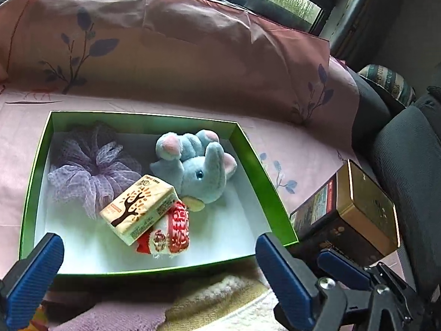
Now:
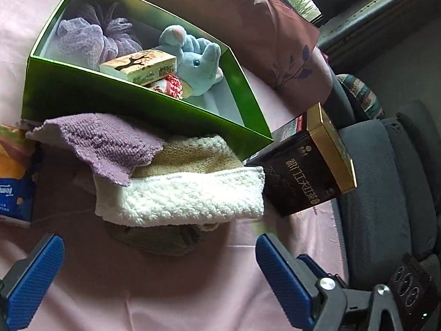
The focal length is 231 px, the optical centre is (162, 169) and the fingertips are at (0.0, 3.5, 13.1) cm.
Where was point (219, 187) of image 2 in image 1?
out of view
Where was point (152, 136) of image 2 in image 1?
[154, 306]
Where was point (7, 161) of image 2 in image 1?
out of view
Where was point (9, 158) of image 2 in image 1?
out of view
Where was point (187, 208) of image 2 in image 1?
out of view
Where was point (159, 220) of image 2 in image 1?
out of view
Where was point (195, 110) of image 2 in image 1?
[197, 268]
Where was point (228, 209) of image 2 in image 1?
out of view
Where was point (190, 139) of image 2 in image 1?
[197, 291]
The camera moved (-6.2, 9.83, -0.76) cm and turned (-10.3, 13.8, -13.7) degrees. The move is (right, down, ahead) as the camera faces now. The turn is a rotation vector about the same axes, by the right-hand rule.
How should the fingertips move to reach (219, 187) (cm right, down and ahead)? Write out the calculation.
In image 1: out of view, so can't triangulate
Estimated depth ≈ 19.0 cm
Right of the camera = (x - centre x) · depth / focal length = (219 - 162) · 19.0 / 231 = 4.7 cm
Down from the camera = (y - centre y) · depth / focal length = (187 - 169) · 19.0 / 231 = 1.5 cm
Offset = (right, down, depth) - fingertips = (4.7, 1.5, 19.0) - (0.0, 3.5, 13.1) = (4.7, -2.0, 5.9) cm
Would the fingertips close on that exact spot? no
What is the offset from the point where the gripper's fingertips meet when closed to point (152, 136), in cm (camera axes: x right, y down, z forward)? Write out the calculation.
In image 1: (154, 306)
Lens distortion: too large to triangulate
Estimated depth ≈ 18.0 cm
Right of the camera = (x - centre x) · depth / focal length = (152 - 162) · 18.0 / 231 = -0.8 cm
Down from the camera = (y - centre y) · depth / focal length = (136 - 169) · 18.0 / 231 = -2.6 cm
Offset = (right, down, depth) - fingertips = (-0.8, -2.6, 18.0) - (0.0, 3.5, 13.1) = (-0.8, -6.1, 4.9) cm
Would the fingertips close on that exact spot? no
